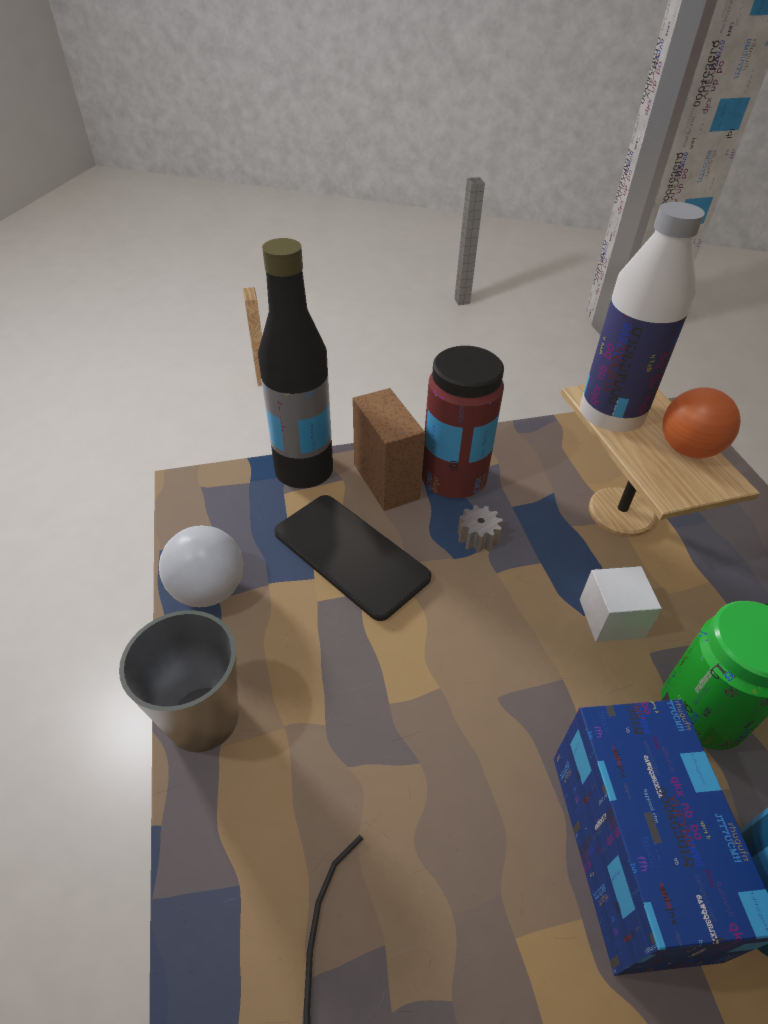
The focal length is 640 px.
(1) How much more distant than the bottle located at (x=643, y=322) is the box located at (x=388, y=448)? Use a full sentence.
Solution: How much farther the box located at (x=388, y=448) is than the bottle located at (x=643, y=322) from the camera: 8.2 centimeters.
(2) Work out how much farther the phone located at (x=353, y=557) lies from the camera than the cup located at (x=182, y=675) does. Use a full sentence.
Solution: Compared with the cup located at (x=182, y=675), the phone located at (x=353, y=557) is farther from the lens by 10.1 centimeters.
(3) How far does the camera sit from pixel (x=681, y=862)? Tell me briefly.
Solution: The depth of pixel (x=681, y=862) is 33.9 centimeters.
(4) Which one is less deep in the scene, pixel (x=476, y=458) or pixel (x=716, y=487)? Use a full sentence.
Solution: Between pixel (x=476, y=458) and pixel (x=716, y=487), the one closer to the camera is pixel (x=716, y=487).
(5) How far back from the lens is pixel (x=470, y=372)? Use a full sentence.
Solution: As far as I can tell, pixel (x=470, y=372) is 54.4 centimeters from the camera.
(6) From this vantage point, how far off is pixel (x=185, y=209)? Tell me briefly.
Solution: The range from the camera to pixel (x=185, y=209) is 332.3 centimeters.
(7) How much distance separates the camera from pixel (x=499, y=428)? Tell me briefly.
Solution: Along the camera's viewing axis, pixel (x=499, y=428) is 71.0 centimeters out.
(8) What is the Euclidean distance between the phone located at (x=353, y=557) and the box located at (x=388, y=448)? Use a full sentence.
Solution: The box located at (x=388, y=448) lies at a distance from the phone located at (x=353, y=557) of about 10.1 centimeters.
